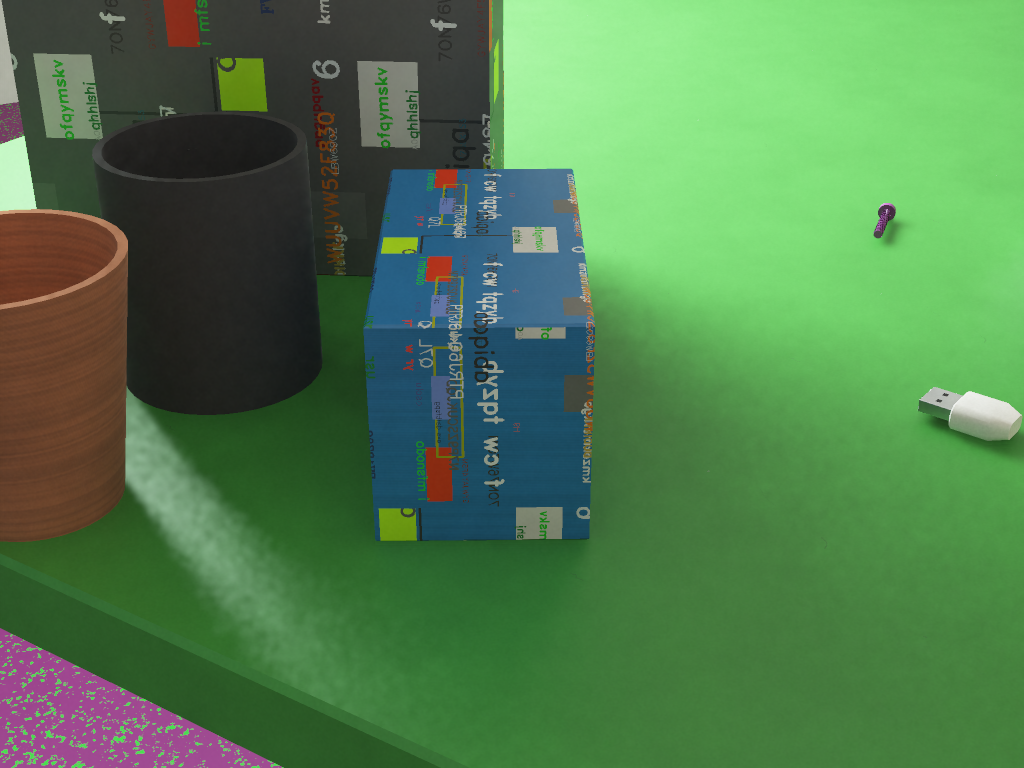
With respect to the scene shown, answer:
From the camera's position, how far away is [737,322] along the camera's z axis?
560mm

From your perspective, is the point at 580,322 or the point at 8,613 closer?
the point at 580,322

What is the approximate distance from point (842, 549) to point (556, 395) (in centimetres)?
9.8

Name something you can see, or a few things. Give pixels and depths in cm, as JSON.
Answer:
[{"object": "box", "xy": [480, 358], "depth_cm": 40.2}, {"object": "bolt", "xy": [884, 216], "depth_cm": 63.9}]

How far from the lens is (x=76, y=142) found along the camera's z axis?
581mm

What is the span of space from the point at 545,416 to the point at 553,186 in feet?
0.357

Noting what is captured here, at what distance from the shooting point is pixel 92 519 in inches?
17.31

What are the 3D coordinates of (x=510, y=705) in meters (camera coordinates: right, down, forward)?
(0.000, 0.081, 0.368)

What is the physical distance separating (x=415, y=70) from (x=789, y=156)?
243mm

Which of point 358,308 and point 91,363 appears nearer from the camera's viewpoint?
point 91,363

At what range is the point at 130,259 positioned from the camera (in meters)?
0.478

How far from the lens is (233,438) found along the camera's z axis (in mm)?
484

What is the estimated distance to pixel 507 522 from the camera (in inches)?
16.86

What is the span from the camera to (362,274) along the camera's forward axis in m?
0.597

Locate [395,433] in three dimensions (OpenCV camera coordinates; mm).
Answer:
(-33, 14, 413)

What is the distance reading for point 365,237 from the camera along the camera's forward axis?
58.9 centimetres

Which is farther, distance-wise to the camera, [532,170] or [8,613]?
[532,170]

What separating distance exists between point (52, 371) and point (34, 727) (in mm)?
942
